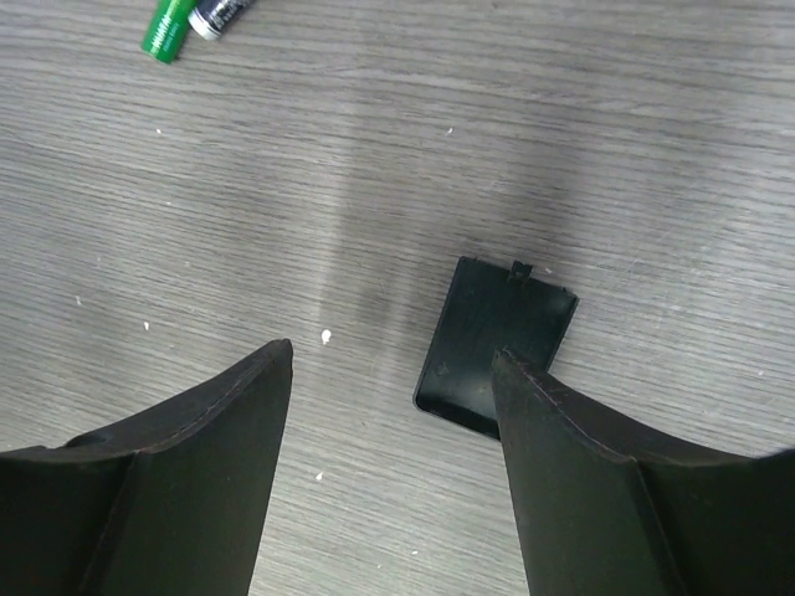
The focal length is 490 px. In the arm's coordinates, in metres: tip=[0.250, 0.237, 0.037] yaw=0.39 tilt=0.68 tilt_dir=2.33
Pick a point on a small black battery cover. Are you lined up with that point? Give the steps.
Small black battery cover: pixel (492, 333)
Going straight down, the gripper lands at: (409, 333)
Offset right in the picture ≈ 0.028 m
Offset up in the picture ≈ 0.003 m
Picture right, in the arm's axes = (cos(yaw), sin(yaw)) = (cos(0.39), sin(0.39)) = (0.925, 0.380)
Picture up, in the arm's axes = (-sin(yaw), cos(yaw)) = (-0.380, 0.925)
Move = offset right * picture right + offset up * picture up = 0.028 * (0.925, 0.380) + 0.003 * (-0.380, 0.925) = (0.025, 0.013) m
Target = tip + move = (0.250, 0.237) + (0.025, 0.013) = (0.275, 0.250) m
Distance to move = sqrt(0.025^2 + 0.013^2) = 0.028 m
Lined up (within 0.02 m)? 0.028 >= 0.02, so no
